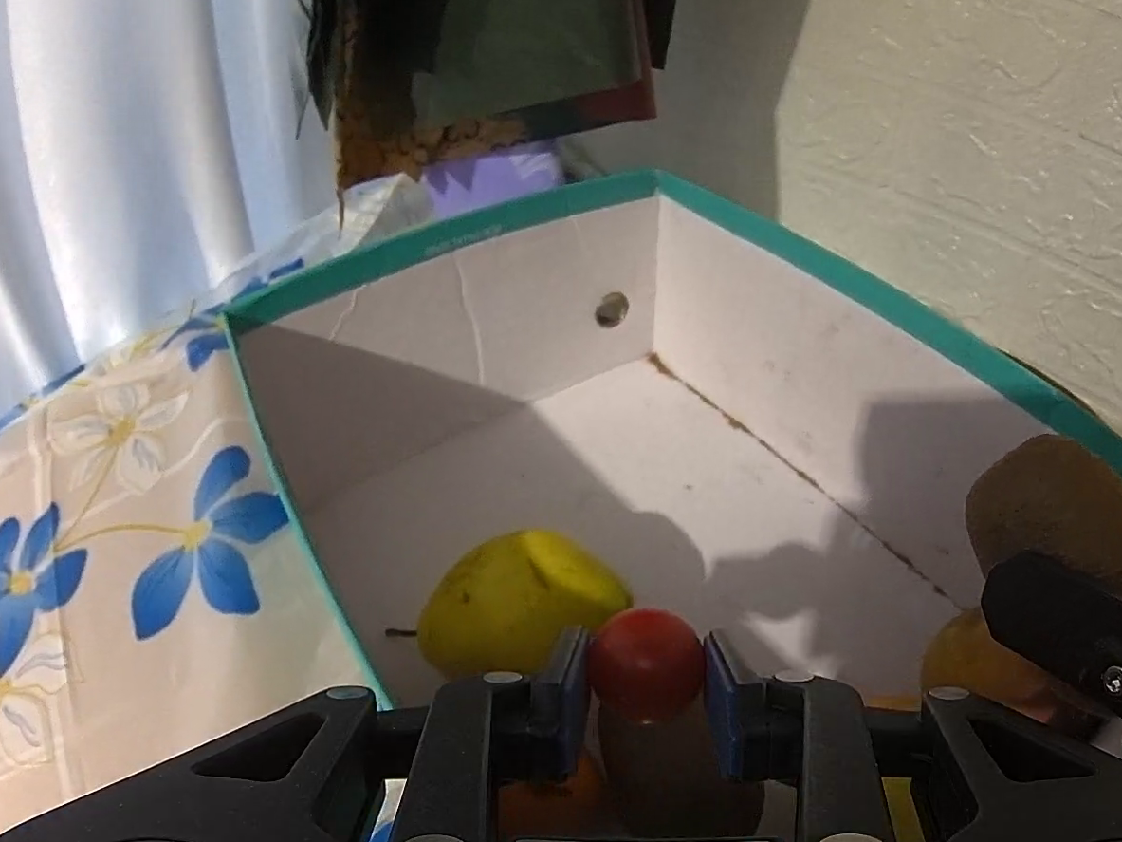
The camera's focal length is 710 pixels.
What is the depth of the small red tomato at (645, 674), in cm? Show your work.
True span ≈ 2.3 cm
Endpoints: (645, 608), (645, 722)
Apparent span = 722 − 608 = 114 px
Depth = focal length × true span / apparent span = 710 × 2.3 / 114 = 14.3 cm
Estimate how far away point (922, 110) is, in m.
0.367
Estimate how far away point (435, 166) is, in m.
0.356
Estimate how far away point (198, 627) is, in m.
0.252
